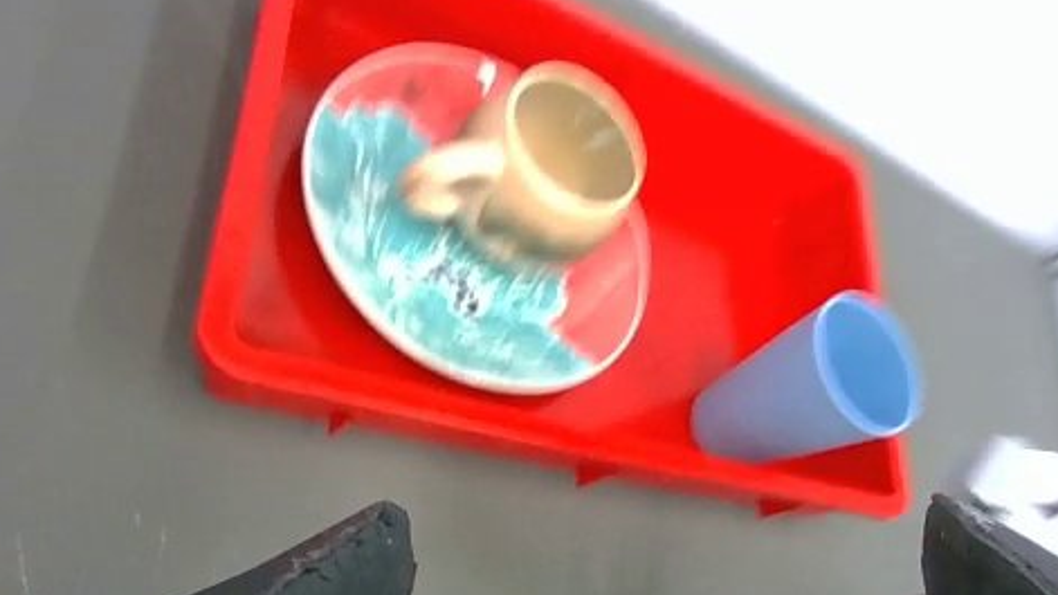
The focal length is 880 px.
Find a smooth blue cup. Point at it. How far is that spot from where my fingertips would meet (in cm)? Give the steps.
Where the fingertips would meet: at (663, 521), depth ≈ 14.9 cm
Smooth blue cup: at (809, 394), depth ≈ 49.7 cm
Forward = object depth - fingertip depth = 49.7 - 14.9 = 34.8 cm
Right of the fingertips ≈ 8.5 cm
Down from the fingertips ≈ -2.7 cm
Total distance = √(forward² + right² + down²) = √(34.8² + 8.5² + (-2.7)²) = 35.9 cm
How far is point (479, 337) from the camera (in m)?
0.49
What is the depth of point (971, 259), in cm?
92.9
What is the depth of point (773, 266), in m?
0.70
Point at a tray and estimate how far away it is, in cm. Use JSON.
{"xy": [753, 203], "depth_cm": 70.3}
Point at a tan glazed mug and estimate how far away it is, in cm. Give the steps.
Pixel: (544, 205)
Opposite edges: (468, 237), (621, 101)
Apparent size = √((621 - 468)² + (237 - 101)²) = 205 px
True size ≈ 11.6 cm
Distance from the camera = focal length · true size / apparent size = 880 · 11.6 / 205 = 49.8 cm
